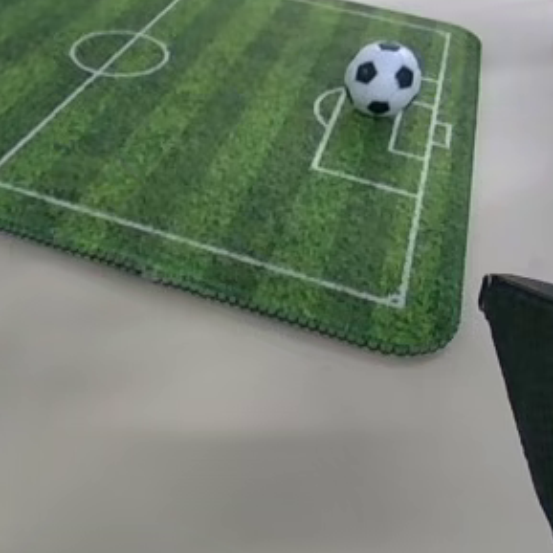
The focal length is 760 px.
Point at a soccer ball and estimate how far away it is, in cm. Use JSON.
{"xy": [387, 79], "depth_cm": 22.9}
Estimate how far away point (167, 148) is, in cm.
20.9
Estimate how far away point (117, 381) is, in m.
0.145
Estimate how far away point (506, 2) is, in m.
0.339
